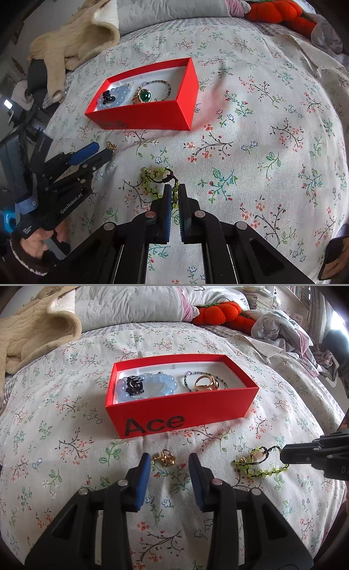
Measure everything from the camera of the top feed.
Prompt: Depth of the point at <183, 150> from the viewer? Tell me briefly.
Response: About 167 mm from the camera.

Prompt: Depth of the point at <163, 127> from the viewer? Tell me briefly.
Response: About 182 mm from the camera.

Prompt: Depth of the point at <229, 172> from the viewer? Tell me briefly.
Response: About 142 mm from the camera.

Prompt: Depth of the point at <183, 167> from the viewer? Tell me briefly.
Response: About 160 mm from the camera.

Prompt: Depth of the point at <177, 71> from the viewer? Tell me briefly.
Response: About 170 mm from the camera.

